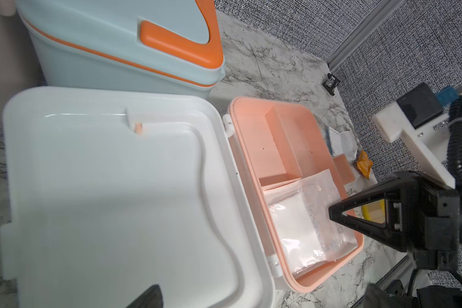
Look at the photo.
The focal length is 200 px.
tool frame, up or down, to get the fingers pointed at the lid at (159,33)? up
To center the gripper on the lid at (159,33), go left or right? left
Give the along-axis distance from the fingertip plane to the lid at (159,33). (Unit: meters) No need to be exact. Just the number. 0.15
